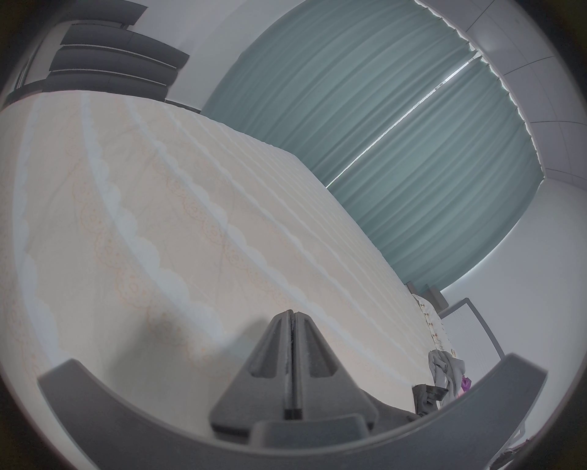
How far is the point at (382, 262) to the point at (368, 166)?
A) 128.4 cm
B) 84.0 cm
Answer:
B
Compute the depth of the point at (362, 185) in camera coordinates.
A) 73.5 cm
B) 217.5 cm
C) 126.4 cm
D) 42.7 cm
Answer:
C
Depth reading at the point at (382, 262)?
A) 80.1 cm
B) 39.4 cm
C) 56.1 cm
Answer:
A
Which is the closer of the two, the point at (182, 120) or the point at (330, 170)?
A) the point at (182, 120)
B) the point at (330, 170)
Answer:
A
How much distance separates the camera from the point at (368, 166)?
A) 119.8 cm
B) 433.5 cm
C) 227.9 cm
Answer:
A
Verify: the point at (427, 274) has smaller depth from the camera than the point at (335, 120).
A) No
B) Yes
Answer:
A
